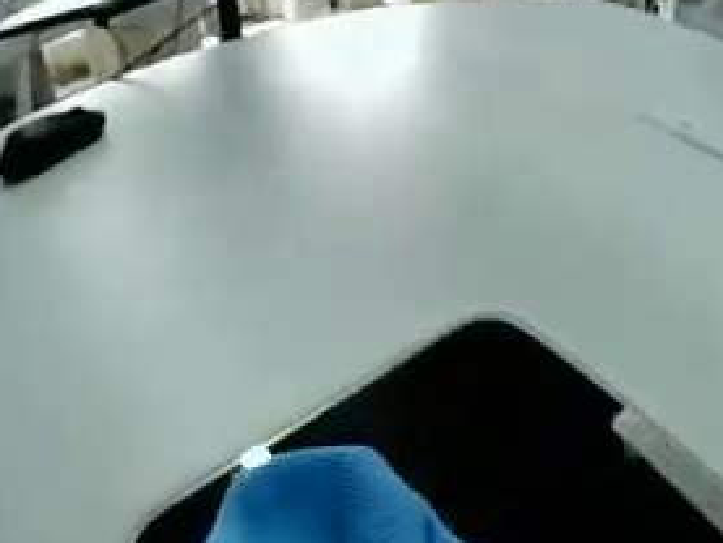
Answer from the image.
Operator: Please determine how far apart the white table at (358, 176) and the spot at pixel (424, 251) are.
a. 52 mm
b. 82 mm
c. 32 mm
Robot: b. 82 mm
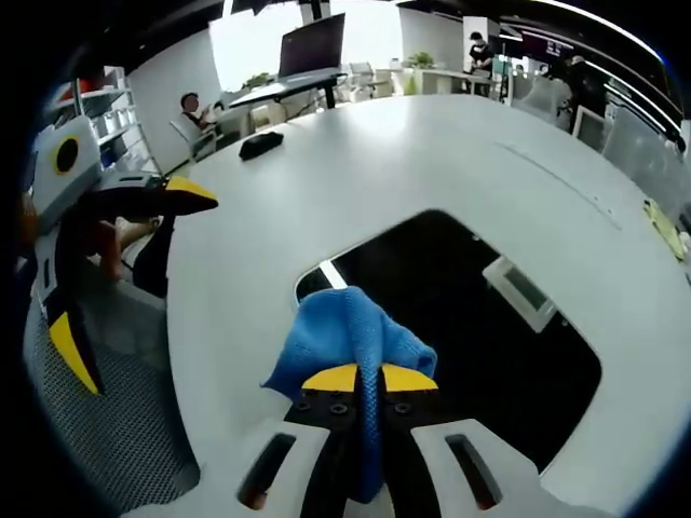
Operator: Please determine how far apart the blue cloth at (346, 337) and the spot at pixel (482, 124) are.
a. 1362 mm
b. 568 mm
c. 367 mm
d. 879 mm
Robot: b. 568 mm
